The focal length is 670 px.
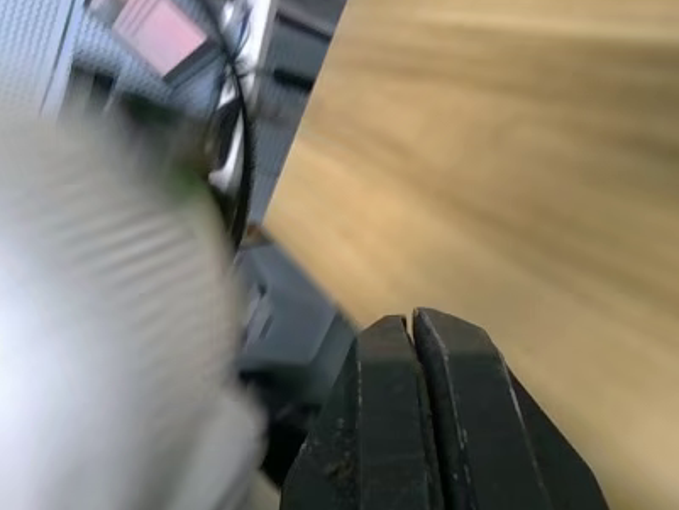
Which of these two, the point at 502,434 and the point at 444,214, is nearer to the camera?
the point at 502,434

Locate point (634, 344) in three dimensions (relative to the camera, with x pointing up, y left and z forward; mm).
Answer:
(-41, -134, 294)

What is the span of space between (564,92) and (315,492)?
35.9 centimetres

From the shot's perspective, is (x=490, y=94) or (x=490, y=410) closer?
(x=490, y=410)

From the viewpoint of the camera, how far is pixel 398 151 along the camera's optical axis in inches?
20.73

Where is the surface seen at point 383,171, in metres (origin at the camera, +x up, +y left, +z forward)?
(0.067, -0.037, 0.543)

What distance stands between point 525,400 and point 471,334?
0.013 meters

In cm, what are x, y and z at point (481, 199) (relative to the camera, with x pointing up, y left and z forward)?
(3.5, -9.1, 41.7)

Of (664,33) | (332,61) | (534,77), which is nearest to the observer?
(664,33)

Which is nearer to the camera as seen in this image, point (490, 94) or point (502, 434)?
point (502, 434)

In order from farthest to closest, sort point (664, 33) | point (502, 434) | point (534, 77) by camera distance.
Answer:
point (534, 77) → point (664, 33) → point (502, 434)

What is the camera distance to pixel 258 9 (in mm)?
972

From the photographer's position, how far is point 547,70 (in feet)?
1.292

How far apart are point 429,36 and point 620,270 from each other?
0.293 metres

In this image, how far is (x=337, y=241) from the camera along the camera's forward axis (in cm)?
58.4

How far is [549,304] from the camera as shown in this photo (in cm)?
34.4

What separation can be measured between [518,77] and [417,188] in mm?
112

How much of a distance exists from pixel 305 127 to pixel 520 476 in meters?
0.711

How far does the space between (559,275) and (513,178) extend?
0.252ft

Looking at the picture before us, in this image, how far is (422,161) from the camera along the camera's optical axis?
490 mm

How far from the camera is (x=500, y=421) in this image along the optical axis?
2.67 inches

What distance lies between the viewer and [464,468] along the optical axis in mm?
63

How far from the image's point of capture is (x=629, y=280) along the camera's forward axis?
1.000 ft
